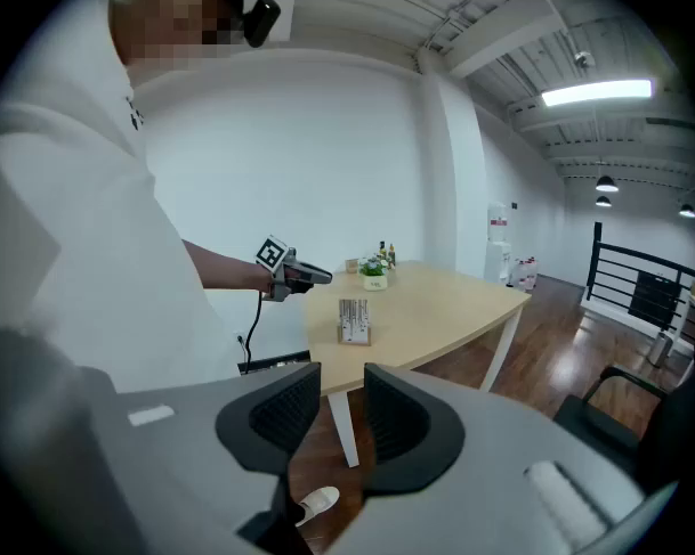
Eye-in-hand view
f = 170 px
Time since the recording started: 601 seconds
Q1. Could you check which is nearer to the camera, the point at 493,198 or the point at 388,327?
A1. The point at 388,327.

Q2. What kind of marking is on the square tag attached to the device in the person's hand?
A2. It has a black-and-white blocky pattern, like a tracking marker.

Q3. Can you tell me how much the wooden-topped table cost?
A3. I can't tell what the table cost from this photo.

Q4. Can you tell if the point at 457,296 is more than 1 metre away from the camera? Return a boolean.
A4. False

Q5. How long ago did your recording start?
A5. The recording started 601 seconds ago.

Q6. What's nearer the camera in this picture, the card stand at 354,321 or the point at 276,344?
A6. The card stand at 354,321.

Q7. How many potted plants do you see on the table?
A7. There is one potted plant on the table.

Q8. In three-dimensional space, how far apart are the card stand at 354,321 and the point at 305,357?
A8. 1.085 metres.

